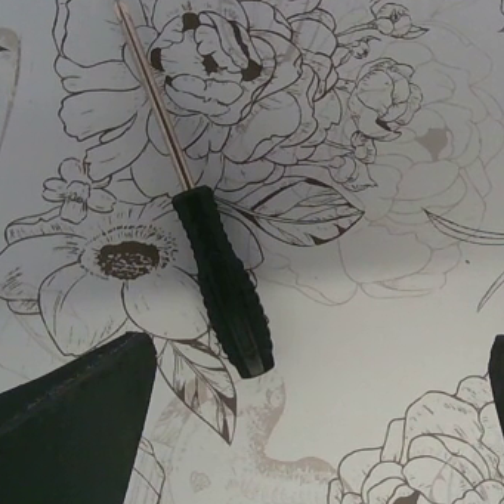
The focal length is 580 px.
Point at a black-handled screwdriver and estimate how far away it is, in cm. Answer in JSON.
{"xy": [216, 274], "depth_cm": 21.3}
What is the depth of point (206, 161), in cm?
22.3
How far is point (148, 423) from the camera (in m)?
0.228
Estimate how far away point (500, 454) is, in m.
0.249
